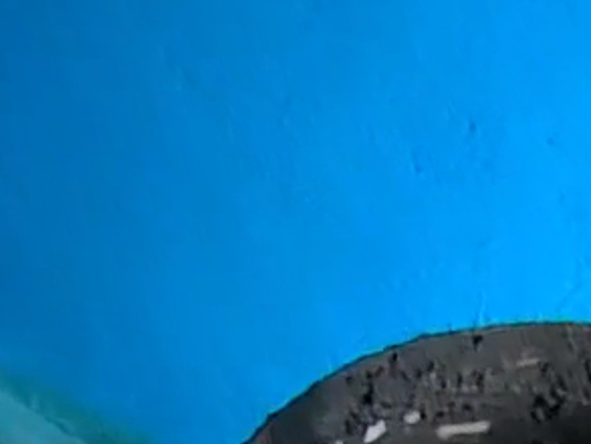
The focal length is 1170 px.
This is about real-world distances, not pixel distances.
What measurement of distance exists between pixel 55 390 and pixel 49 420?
5.6cm

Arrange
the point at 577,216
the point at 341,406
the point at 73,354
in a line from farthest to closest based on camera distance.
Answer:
the point at 73,354
the point at 577,216
the point at 341,406

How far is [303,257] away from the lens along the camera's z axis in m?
1.491

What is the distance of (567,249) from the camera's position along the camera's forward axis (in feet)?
4.358

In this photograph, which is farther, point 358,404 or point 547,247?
point 547,247

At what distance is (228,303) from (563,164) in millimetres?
535

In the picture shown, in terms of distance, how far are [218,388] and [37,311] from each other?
29.3 cm

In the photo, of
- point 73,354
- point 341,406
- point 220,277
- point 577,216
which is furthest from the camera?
point 73,354

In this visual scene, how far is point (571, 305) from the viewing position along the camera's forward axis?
1.393 metres

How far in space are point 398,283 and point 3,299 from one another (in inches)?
24.04

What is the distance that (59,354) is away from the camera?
5.622 feet

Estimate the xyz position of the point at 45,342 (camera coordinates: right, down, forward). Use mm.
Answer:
(-372, 179, 1724)

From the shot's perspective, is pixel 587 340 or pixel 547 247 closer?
pixel 587 340

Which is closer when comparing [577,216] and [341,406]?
[341,406]

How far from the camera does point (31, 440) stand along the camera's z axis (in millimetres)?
1789

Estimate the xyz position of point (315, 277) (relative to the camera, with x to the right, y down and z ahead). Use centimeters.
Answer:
(2.6, 7.2, 152.5)

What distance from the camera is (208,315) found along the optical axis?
159.3cm

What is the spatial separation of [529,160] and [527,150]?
0.016 metres

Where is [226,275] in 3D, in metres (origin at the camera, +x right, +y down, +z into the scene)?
(-0.090, 0.070, 1.533)

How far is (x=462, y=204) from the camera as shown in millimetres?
1324

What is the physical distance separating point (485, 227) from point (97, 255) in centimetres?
54.2

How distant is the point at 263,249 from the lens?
1.493 metres

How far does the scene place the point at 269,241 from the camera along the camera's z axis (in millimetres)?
1475
